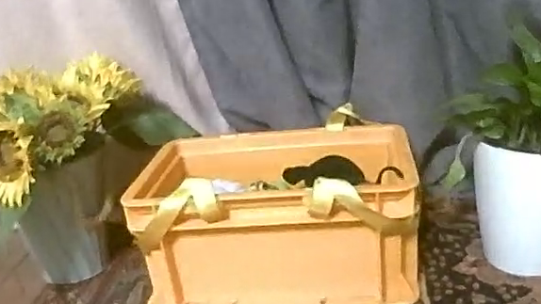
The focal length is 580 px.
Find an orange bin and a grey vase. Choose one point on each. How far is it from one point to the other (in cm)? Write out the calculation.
Orange bin: pixel (333, 246), depth ≈ 57.7 cm
Grey vase: pixel (60, 220), depth ≈ 64.6 cm
Difference in the image plane ≈ 32.8 cm
Depth difference = 64.6 - 57.7 = 6.9 cm
Total distance = sqrt(difference in the image plane^2 + depth difference^2) = sqrt(32.8^2 + 6.9^2) = 33.5 cm
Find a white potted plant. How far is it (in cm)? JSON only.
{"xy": [537, 131], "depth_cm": 59.1}
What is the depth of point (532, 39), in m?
0.595
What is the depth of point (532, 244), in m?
0.621
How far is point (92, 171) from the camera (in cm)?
65.7
